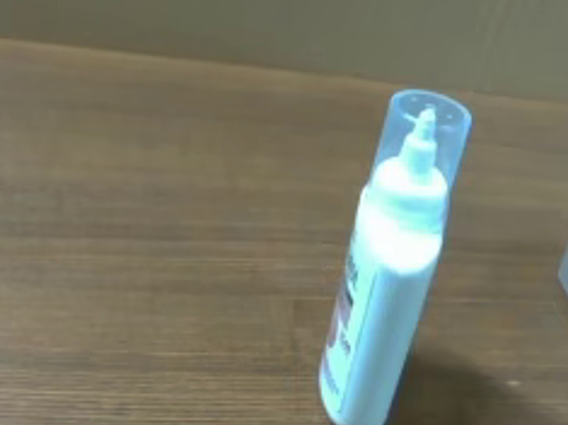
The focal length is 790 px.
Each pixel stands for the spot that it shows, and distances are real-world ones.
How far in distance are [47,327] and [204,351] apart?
0.221ft

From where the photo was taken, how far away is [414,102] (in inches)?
11.01

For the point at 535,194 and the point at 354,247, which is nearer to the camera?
the point at 354,247

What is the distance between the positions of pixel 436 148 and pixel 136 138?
261 millimetres

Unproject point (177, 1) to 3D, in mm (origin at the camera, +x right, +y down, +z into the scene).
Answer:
(-77, -155, 571)

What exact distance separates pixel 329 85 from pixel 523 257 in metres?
0.22

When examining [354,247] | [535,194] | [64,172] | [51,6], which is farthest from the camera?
[51,6]

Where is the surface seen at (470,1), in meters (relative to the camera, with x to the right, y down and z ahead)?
(0.145, -0.165, 0.594)

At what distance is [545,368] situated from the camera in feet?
1.23

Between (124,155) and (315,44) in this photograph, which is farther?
(315,44)

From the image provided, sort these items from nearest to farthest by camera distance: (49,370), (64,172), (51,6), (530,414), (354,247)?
(354,247) < (49,370) < (530,414) < (64,172) < (51,6)

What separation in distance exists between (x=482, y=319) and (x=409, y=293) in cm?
13.4

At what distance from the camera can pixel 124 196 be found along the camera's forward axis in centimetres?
43.4

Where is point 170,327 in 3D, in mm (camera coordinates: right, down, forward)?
(-50, 50, 357)

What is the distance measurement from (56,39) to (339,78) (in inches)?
8.49

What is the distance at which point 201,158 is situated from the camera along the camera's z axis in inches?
18.98

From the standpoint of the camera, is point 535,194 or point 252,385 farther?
point 535,194

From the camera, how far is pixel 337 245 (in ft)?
1.41

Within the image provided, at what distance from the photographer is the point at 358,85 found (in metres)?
0.61

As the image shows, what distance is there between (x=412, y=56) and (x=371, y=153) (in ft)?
0.44

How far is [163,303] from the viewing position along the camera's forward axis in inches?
14.53

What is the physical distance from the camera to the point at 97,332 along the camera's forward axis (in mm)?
346

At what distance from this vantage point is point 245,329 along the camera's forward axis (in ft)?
1.19
